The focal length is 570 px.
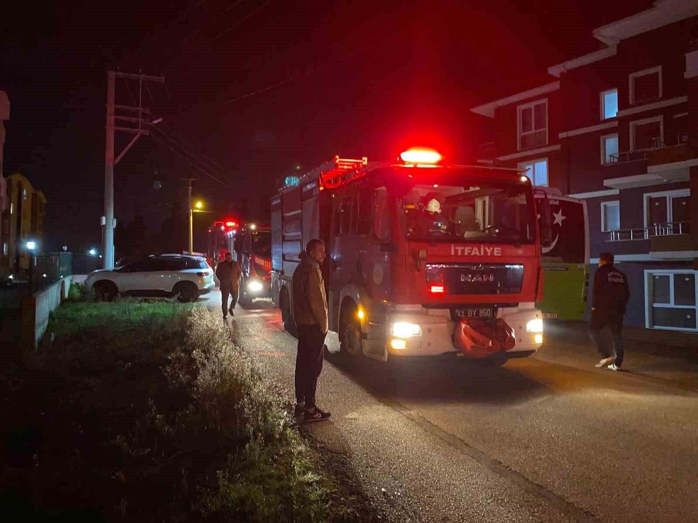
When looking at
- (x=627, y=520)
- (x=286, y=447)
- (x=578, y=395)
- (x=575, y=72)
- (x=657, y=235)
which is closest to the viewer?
(x=627, y=520)

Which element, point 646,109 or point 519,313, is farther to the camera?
point 646,109

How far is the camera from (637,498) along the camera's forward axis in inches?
161

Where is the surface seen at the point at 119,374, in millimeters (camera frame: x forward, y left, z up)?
(7695, 3123, -1539)

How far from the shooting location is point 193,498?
3738 millimetres

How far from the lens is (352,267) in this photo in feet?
27.8

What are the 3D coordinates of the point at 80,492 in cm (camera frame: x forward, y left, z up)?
(384, 182, -157)

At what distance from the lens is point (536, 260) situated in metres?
7.93

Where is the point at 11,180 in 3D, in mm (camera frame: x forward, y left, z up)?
(42281, 25211, 6046)

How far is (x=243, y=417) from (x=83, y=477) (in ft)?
4.98

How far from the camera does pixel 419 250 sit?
7.23 m

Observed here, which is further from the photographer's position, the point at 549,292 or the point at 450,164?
the point at 549,292

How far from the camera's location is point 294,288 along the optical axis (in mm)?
6191

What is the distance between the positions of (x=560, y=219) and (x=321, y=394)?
9.80 meters

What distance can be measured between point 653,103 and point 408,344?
17.5 metres

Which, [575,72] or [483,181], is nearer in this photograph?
[483,181]

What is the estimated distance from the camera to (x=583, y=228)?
1466 centimetres

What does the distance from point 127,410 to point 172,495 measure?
2397 millimetres

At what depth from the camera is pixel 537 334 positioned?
785 cm

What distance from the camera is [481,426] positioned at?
18.9 ft

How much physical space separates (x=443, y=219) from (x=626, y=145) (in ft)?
54.0

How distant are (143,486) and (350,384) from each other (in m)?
3.93

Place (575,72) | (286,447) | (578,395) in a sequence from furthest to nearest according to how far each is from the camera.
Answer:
(575,72) → (578,395) → (286,447)
